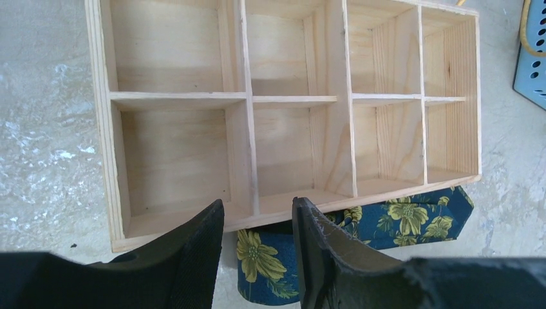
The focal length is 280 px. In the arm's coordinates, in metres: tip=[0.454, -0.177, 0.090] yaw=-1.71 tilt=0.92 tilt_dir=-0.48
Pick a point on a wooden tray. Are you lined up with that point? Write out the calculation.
Wooden tray: pixel (275, 100)
Spot straight below the gripper: (248, 198)
Gap right in the image ≈ 0.019 m
Gap up in the image ≈ 0.063 m
Image right, in the arm's axes = (cos(yaw), sin(yaw)) = (cos(-1.71), sin(-1.71)) = (-0.139, -0.990)
Image up, in the arm's axes = (-sin(yaw), cos(yaw)) = (0.990, -0.139)
Move = gap right · image right + gap up · image up = 0.019 · (-0.139, -0.990) + 0.063 · (0.990, -0.139) = (0.060, -0.028) m
Target = tip + move = (0.454, -0.177) + (0.060, -0.028) = (0.514, -0.205) m
Length of the move = √(0.060² + (-0.028)²) = 0.066 m
Lined up (within 0.02 m)? 0.066 ≥ 0.02, so no
